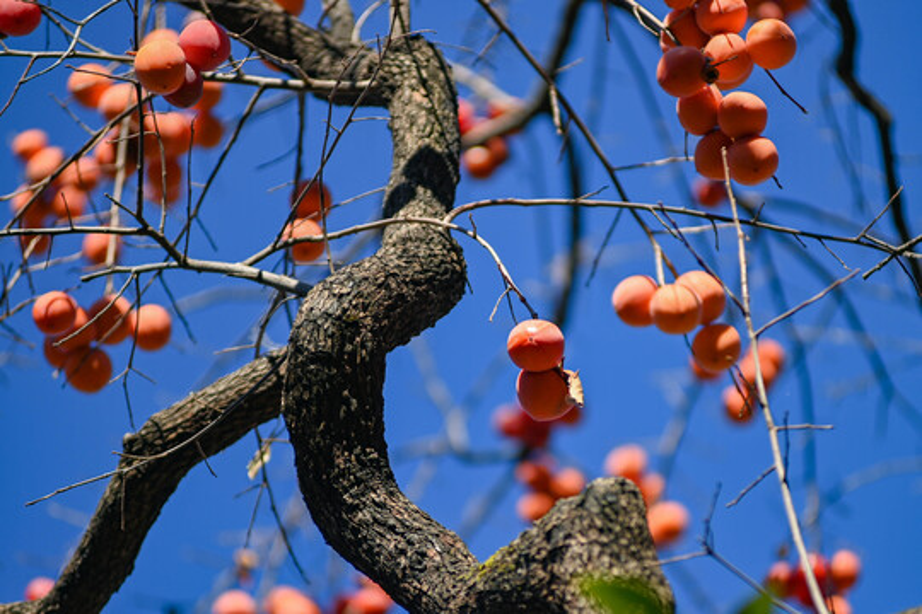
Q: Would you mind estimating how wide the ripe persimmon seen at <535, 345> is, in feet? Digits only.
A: 0.2
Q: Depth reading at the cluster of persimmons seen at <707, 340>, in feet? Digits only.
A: 5.3
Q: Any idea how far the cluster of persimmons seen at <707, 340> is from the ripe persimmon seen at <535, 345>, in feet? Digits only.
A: 0.8
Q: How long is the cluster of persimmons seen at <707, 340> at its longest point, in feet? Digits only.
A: 0.7
